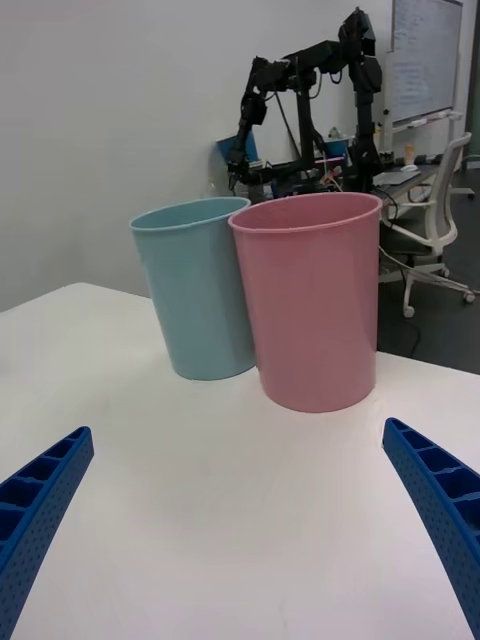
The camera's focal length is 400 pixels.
Which is farther out, the pink bin seen at (313,301) or the light blue bin seen at (195,291)?
(1) the light blue bin (2) the pink bin

1

Which is farther out, the spot at (34,253) or the spot at (206,133)?
(1) the spot at (34,253) (2) the spot at (206,133)

2

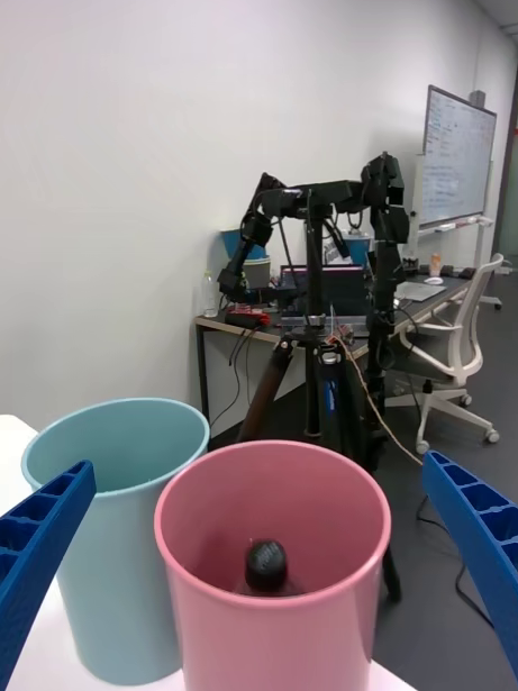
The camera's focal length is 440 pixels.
Which is farther out, the spot at (371,583) or the spot at (442,176)?
(1) the spot at (371,583) (2) the spot at (442,176)

2

Which is farther out, the spot at (150,167) or the spot at (119,652)?
(1) the spot at (150,167) (2) the spot at (119,652)

1

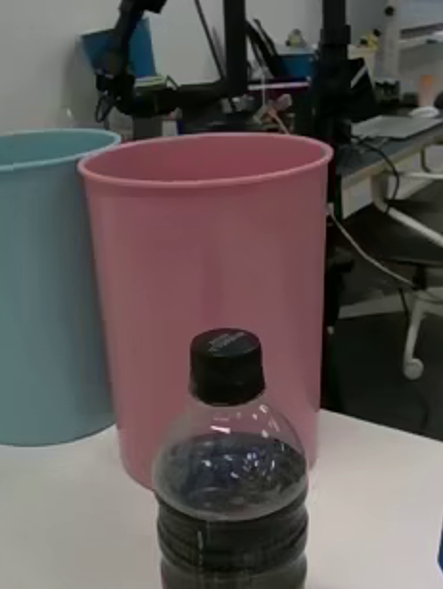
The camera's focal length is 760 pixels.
Which is farther out, the bottle seen at (231,551) or the spot at (125,284)?
(1) the bottle seen at (231,551) (2) the spot at (125,284)

2

Which is farther out, the spot at (137,45) or the spot at (315,185)?
(1) the spot at (137,45) (2) the spot at (315,185)

1

